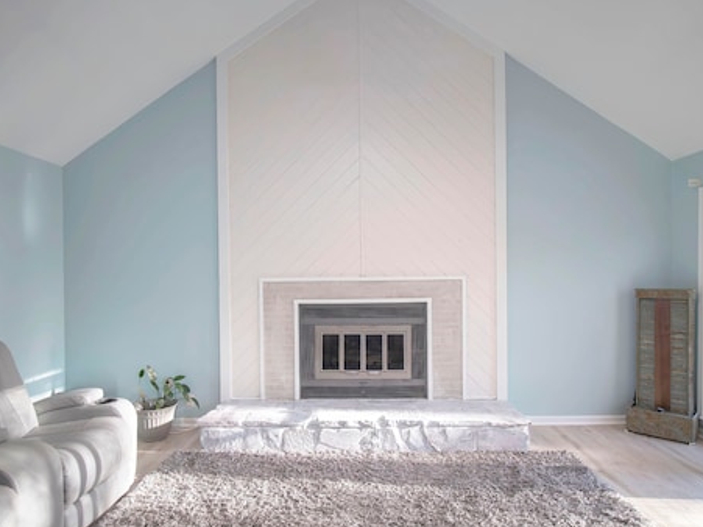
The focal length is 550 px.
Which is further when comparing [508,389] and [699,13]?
[508,389]

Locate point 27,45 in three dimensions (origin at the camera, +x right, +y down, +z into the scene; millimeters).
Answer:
(-1923, -1287, 3316)

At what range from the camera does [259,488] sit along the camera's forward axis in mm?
3226

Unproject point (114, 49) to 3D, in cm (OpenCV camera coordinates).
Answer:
(-163, -148, 385)

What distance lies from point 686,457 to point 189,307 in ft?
13.0

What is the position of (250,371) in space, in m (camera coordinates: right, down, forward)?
(-0.86, 0.92, 4.63)

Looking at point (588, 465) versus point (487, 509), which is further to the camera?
point (588, 465)

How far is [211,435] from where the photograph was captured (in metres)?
3.99

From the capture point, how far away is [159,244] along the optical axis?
4694 mm

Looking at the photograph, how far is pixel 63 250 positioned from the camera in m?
4.72

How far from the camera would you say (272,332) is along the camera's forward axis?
463 cm

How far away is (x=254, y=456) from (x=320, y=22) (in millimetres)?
3513

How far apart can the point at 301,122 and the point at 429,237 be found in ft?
4.76

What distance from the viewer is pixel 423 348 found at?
4573mm

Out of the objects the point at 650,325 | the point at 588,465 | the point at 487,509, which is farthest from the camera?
the point at 650,325

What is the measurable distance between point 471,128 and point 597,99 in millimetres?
1011

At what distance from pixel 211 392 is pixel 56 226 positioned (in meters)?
1.90

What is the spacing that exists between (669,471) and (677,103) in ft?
8.31

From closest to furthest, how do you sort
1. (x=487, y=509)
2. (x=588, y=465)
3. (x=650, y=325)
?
(x=487, y=509)
(x=588, y=465)
(x=650, y=325)

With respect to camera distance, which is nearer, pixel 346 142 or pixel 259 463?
pixel 259 463

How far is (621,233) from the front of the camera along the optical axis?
4568 mm

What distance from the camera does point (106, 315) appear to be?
15.4ft

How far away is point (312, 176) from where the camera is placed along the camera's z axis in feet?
15.2
